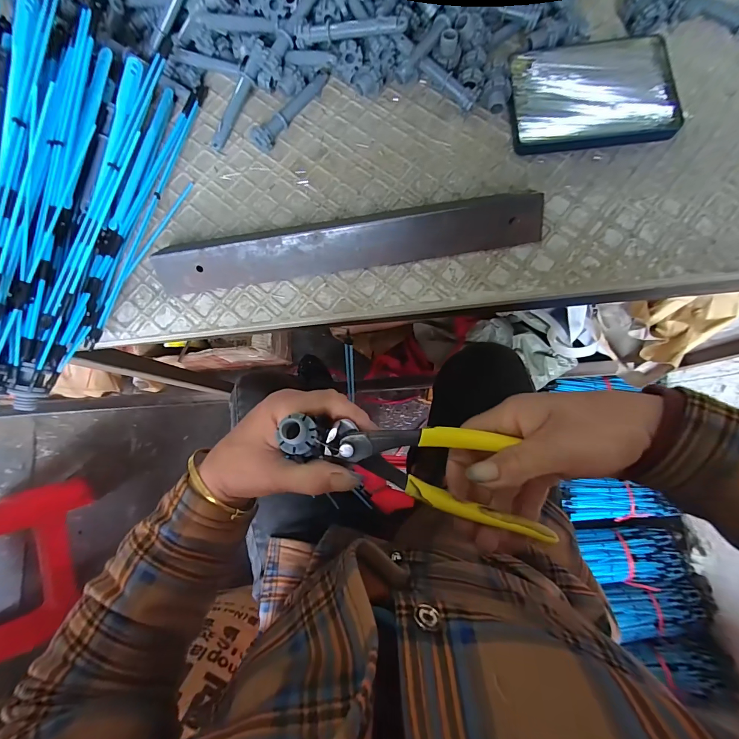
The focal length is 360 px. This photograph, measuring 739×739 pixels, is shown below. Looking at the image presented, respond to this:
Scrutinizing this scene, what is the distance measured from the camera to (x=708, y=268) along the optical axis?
274 millimetres

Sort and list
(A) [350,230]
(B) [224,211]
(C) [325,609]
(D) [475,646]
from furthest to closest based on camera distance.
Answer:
(B) [224,211], (A) [350,230], (C) [325,609], (D) [475,646]

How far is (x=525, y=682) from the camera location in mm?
154

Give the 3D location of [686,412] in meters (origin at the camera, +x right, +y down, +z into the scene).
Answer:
(0.176, 0.024, 0.197)

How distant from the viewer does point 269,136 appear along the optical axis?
319 mm

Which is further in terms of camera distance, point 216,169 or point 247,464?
point 216,169

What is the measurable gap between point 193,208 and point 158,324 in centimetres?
11.3

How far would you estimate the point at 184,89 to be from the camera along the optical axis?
13.42 inches

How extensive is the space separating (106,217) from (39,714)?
34.8cm

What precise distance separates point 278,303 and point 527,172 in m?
0.240

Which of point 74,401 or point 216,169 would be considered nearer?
point 216,169

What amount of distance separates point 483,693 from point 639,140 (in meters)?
0.400

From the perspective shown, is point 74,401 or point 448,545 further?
point 74,401

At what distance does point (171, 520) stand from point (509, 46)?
0.492 meters

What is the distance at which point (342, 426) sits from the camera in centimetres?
23.6

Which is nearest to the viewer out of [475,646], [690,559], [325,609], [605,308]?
[475,646]

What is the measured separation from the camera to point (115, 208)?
306 mm

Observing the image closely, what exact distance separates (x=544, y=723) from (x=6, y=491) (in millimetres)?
1556

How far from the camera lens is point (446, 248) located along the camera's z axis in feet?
0.950

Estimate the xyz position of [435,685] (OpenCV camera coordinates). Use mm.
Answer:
(31, 146, 164)

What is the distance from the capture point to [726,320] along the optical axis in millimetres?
658

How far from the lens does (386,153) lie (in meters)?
0.320

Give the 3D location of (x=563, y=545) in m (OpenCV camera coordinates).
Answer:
(0.223, 0.202, 0.409)
